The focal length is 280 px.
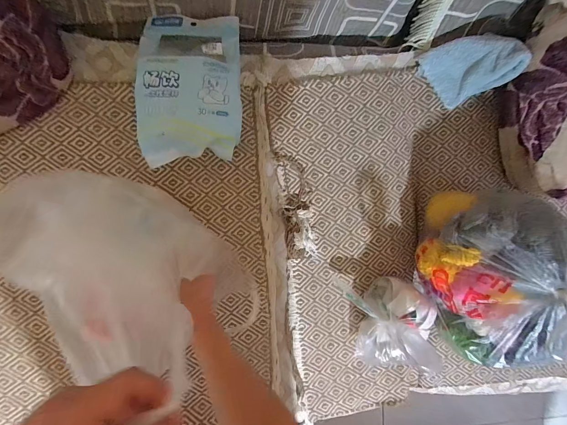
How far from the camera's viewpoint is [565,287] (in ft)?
1.188

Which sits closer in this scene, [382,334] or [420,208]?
[382,334]

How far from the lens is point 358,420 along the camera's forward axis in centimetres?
99.3

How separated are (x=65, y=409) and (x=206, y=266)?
0.259 meters

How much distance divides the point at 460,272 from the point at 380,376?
0.837 ft

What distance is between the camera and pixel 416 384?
22.27 inches

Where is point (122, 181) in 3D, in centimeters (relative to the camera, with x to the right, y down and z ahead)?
(-21.2, -4.1, 37.4)

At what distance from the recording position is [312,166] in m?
0.508

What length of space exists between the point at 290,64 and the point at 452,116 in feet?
1.001

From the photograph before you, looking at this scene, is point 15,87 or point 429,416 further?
point 429,416

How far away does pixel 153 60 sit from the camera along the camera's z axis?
418mm

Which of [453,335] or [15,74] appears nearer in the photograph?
[15,74]

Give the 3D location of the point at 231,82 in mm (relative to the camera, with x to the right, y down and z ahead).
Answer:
(-78, -194, 424)

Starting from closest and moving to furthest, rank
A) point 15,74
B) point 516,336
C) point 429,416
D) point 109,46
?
point 15,74, point 516,336, point 109,46, point 429,416

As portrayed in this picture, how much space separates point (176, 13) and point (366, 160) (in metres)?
0.399

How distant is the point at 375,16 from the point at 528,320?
54.1 cm

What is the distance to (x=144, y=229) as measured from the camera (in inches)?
14.81

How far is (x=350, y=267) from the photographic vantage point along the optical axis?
51.9 centimetres

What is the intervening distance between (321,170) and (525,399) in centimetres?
125.6

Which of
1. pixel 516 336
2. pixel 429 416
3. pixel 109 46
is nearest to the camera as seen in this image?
pixel 516 336

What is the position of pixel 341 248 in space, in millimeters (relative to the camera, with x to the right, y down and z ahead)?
(105, 66, 518)

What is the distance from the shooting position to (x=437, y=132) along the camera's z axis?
517 mm

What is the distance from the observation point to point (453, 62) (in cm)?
48.5
